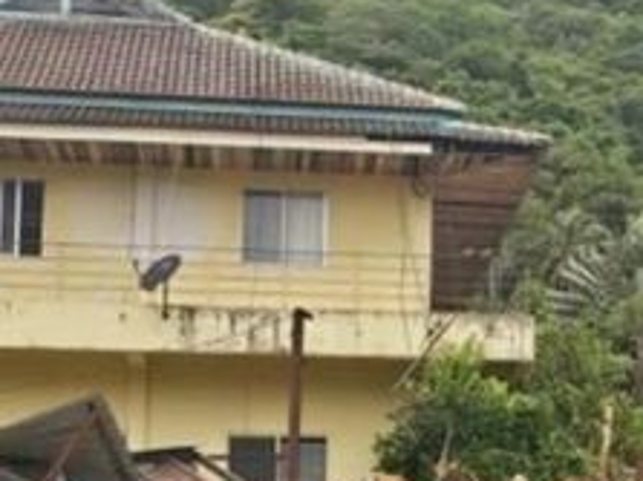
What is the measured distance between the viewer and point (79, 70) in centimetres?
2540

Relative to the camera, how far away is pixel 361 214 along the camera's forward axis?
24960 mm

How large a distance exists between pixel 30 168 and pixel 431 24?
4048cm

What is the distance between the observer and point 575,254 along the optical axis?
4970 centimetres

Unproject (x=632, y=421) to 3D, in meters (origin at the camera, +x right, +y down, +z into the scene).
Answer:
(4.45, 2.60, 27.89)

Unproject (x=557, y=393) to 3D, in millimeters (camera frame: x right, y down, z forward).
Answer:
(3284, 2127, 27239)

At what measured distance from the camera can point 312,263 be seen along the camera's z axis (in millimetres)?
24810

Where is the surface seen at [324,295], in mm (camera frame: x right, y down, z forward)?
(38, 682, 24615)

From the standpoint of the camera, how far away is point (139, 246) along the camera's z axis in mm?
24723

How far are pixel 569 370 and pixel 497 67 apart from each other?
3395 cm

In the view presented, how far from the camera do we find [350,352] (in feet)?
76.7

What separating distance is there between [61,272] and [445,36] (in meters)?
40.8

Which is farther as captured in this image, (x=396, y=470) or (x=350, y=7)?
(x=350, y=7)

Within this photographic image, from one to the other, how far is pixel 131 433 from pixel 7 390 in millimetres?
1562

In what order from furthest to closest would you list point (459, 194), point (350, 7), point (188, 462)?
1. point (350, 7)
2. point (459, 194)
3. point (188, 462)

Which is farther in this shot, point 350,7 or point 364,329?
point 350,7

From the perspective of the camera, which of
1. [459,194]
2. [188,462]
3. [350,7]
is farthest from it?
[350,7]

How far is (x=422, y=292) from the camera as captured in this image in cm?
2479

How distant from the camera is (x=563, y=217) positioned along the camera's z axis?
171 feet

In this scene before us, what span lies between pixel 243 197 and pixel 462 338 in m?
3.47

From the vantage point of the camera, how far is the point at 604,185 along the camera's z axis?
184ft

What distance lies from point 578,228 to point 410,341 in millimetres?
28547
